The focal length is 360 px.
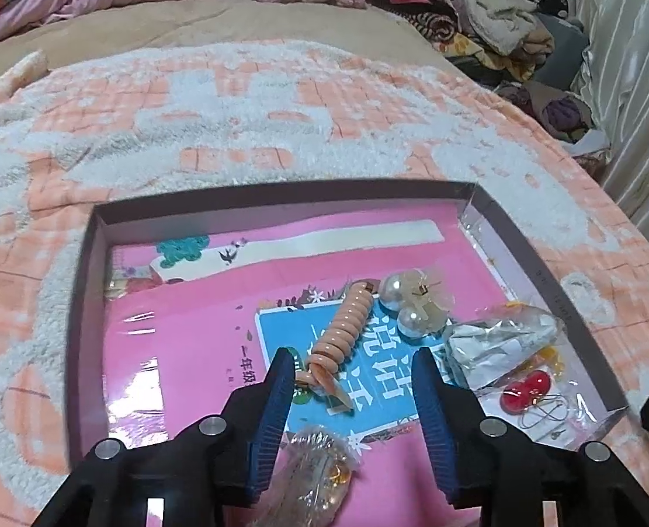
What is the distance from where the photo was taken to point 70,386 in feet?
0.41

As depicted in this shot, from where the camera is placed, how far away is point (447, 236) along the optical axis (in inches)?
11.32

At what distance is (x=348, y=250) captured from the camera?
0.25m

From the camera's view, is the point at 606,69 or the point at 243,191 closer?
the point at 243,191

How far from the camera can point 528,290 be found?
0.25 metres

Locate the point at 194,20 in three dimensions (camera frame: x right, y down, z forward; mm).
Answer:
(-328, -589, 689)

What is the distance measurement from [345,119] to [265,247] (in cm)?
24.0

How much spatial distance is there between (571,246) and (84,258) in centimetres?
43.4

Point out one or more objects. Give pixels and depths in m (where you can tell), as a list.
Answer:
- peach spiral hair tie (343, 330)
- silver packet (498, 345): 0.182 m
- shallow box (86, 275): 0.171 m
- bagged trinket (302, 496): 0.128 m

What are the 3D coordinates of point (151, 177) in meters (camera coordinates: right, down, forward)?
(-0.146, -0.073, 0.273)

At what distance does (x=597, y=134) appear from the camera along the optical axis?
3.628ft

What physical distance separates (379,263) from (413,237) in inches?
1.77

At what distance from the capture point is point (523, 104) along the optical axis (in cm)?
123.0

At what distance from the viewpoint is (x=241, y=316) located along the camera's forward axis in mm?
202

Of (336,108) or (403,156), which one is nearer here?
(403,156)

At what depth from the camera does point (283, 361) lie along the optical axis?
11.1 cm

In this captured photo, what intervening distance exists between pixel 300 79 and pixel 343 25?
52.1 cm
